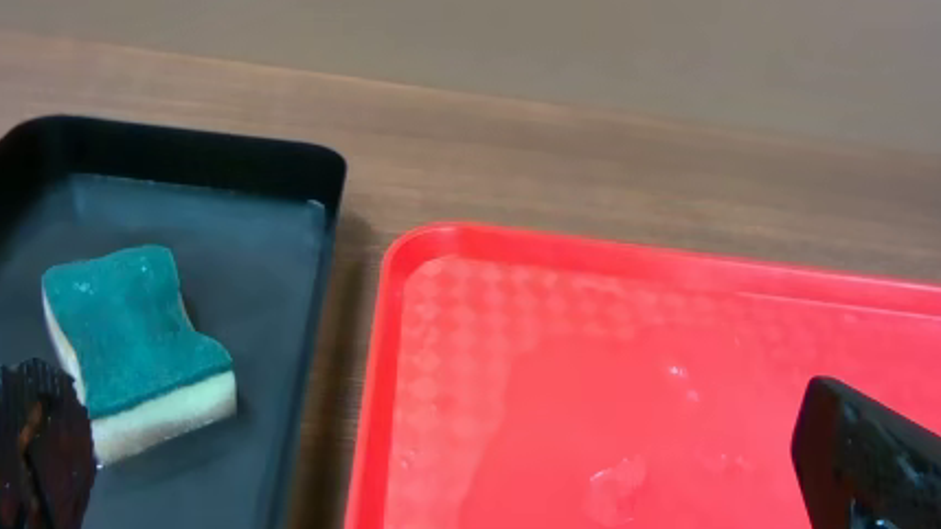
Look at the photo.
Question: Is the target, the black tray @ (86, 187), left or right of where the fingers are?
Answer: Confirmed: left.

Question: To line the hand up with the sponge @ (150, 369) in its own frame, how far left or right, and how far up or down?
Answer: To line the gripper up with the sponge @ (150, 369) in its own frame, it should move 10.9 cm to the left and 11.4 cm down.

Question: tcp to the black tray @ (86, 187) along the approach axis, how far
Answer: Around 29.1 cm forward.

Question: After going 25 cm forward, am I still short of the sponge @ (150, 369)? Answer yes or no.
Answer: No.

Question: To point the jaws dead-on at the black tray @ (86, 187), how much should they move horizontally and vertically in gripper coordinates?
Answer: Shift 20.6 cm to the left and 11.9 cm down.

